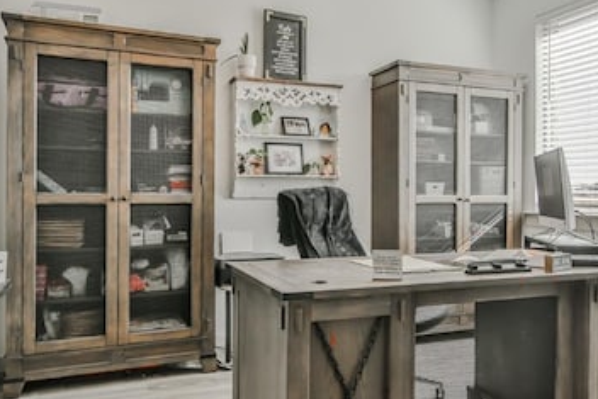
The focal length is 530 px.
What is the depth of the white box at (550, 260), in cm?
217.8
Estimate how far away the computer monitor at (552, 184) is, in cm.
256.1
